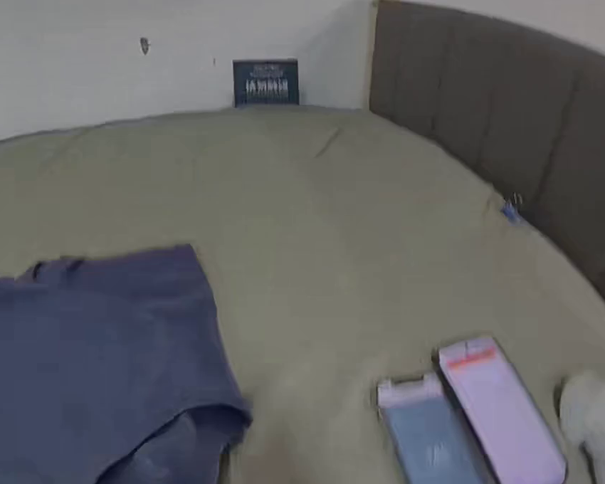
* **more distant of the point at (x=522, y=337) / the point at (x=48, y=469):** the point at (x=522, y=337)
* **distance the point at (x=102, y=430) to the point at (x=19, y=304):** 0.178 meters
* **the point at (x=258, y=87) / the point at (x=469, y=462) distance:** 1.008 meters
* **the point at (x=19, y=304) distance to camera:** 0.324 meters
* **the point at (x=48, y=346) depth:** 0.289 meters
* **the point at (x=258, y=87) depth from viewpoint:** 1.067 meters
